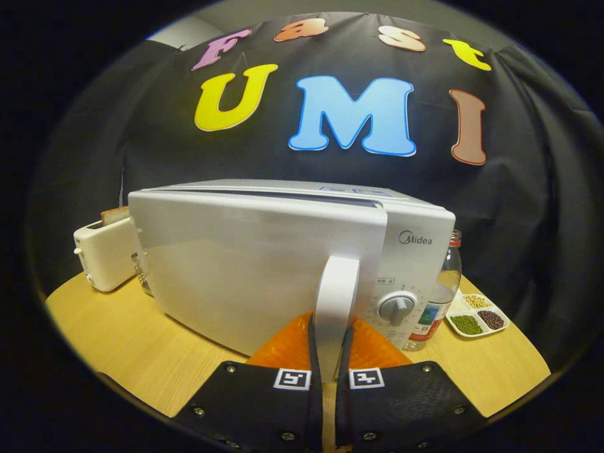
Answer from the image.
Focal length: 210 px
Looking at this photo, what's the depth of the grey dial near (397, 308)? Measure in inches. 6.5
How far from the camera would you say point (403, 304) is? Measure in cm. 16.4
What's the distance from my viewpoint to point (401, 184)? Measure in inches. 19.6
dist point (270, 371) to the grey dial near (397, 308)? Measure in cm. 14.3
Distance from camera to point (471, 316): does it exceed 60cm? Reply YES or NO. NO
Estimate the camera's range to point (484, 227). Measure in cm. 44.4
